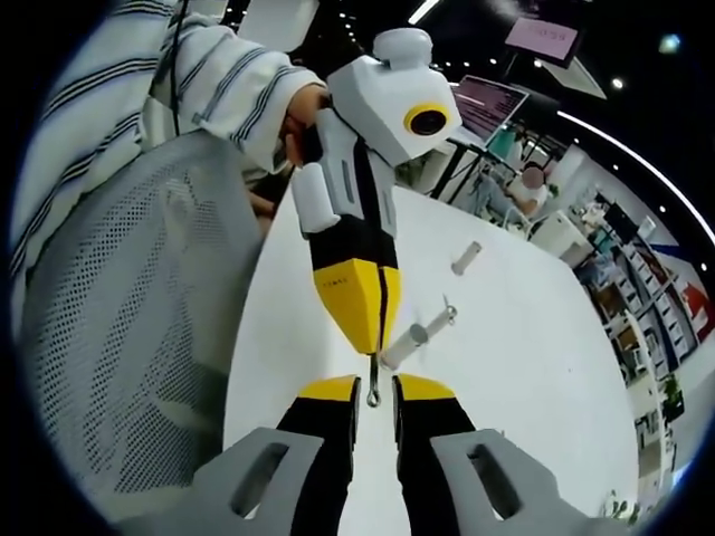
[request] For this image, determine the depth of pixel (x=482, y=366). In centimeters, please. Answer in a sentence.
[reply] Pixel (x=482, y=366) appears at a camera distance of 27.6 cm.
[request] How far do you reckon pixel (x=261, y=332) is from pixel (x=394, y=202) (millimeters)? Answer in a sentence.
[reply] The 3D distance between pixel (x=261, y=332) and pixel (x=394, y=202) comes to 380 mm.
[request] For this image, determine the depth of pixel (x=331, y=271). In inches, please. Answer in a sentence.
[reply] The camera sees pixel (x=331, y=271) at a depth of 4.3 in.
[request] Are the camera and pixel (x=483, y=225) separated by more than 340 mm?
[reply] Yes.
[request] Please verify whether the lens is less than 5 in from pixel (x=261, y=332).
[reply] No.
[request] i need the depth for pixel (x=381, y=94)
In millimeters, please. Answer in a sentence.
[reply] The z-distance from the camera to pixel (x=381, y=94) is 100 mm.
